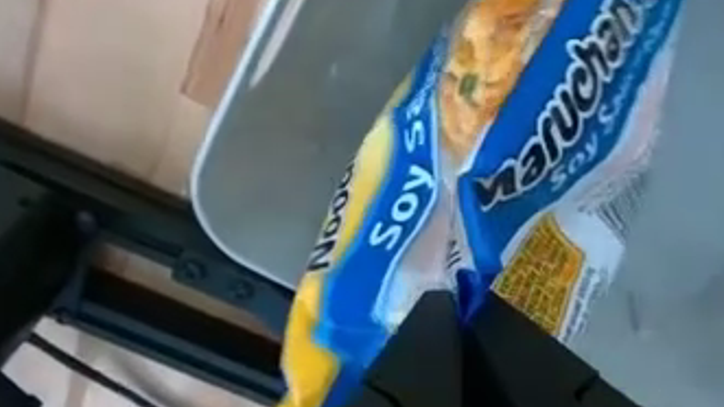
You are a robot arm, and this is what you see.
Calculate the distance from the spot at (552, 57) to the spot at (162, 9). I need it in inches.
7 inches
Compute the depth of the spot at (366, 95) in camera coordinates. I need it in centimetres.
25 centimetres
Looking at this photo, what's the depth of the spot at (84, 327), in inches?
12 inches
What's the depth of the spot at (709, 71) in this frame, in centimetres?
23 centimetres
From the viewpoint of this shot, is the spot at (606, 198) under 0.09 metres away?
no
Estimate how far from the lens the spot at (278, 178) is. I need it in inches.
9 inches
